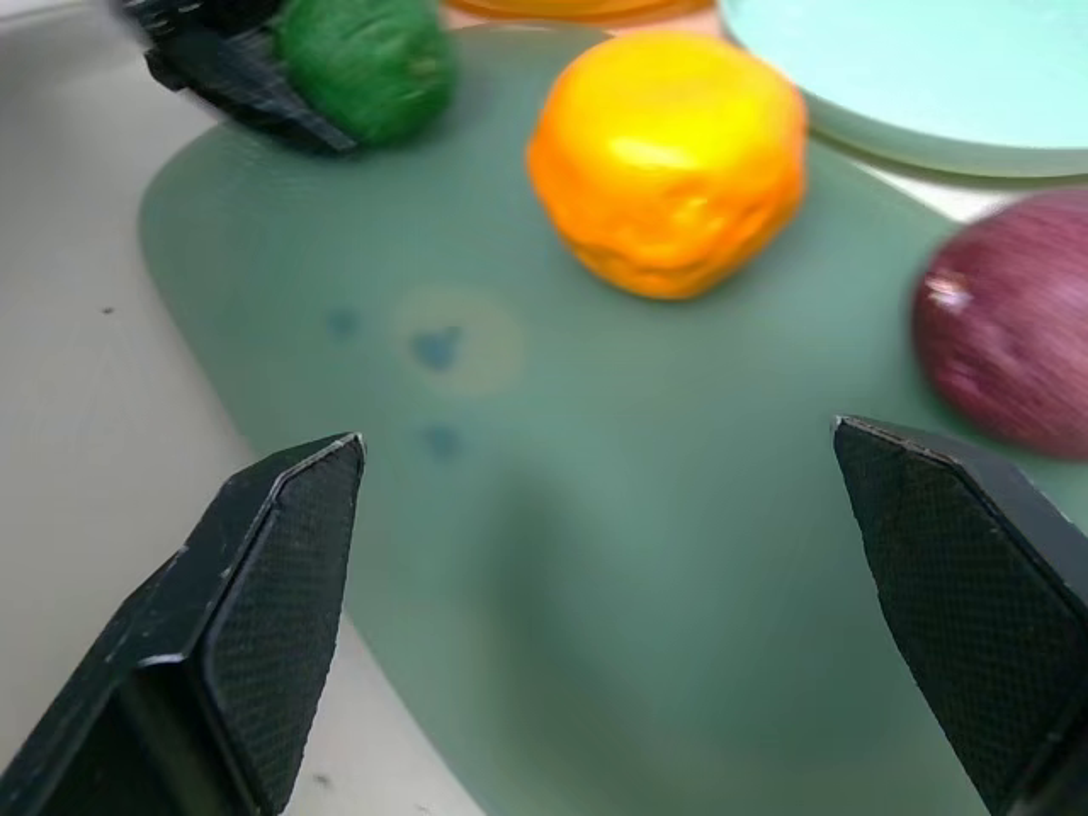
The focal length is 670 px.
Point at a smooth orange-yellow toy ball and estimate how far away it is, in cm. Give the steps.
Location: (667, 145)
Edge pixels: (573, 249), (760, 62)
Size in the image = √((760 - 573)² + (249 - 62)²) = 264 px
True size ≈ 6.7 cm
Distance = focal length · true size / size in the image = 670 · 6.7 / 264 = 17.0 cm
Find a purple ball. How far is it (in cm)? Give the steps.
Location: (998, 327)
Edge pixels: (999, 211), (999, 437)
Size in the image = 437 - 211 = 226 px
True size ≈ 5.0 cm
Distance = focal length · true size / size in the image = 670 · 5.0 / 226 = 14.8 cm
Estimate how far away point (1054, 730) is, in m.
0.061
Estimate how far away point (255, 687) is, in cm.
6.3
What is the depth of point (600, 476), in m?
0.165
